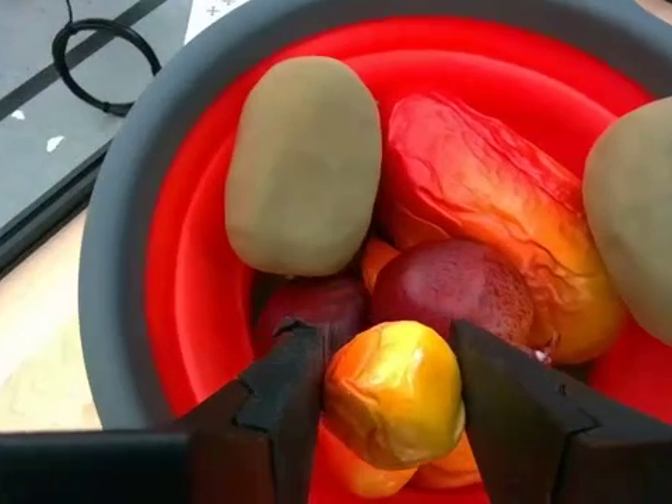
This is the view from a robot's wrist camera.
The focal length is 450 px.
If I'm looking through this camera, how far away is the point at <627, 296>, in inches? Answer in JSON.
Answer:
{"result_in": 5}
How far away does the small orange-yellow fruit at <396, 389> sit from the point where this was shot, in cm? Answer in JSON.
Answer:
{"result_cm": 9}
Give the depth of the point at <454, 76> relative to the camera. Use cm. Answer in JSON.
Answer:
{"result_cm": 16}
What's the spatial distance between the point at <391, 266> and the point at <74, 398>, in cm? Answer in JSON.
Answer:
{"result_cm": 28}
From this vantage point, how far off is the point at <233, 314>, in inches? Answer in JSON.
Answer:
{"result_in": 6}
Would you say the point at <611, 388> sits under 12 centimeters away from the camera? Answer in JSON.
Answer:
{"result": false}
